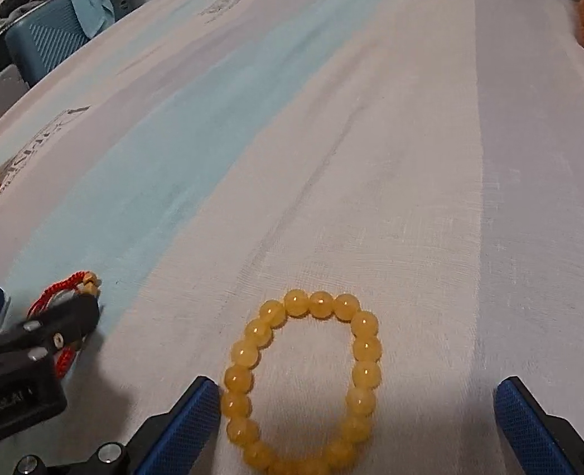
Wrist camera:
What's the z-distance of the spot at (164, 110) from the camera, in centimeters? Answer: approx. 29.8 centimeters
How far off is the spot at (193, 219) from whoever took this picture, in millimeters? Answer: approx. 179 millimeters
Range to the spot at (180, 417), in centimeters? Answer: approx. 8.5 centimeters
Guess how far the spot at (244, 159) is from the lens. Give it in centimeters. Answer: approx. 21.0 centimeters
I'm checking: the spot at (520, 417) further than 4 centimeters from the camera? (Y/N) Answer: Y
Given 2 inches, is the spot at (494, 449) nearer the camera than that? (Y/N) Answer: N
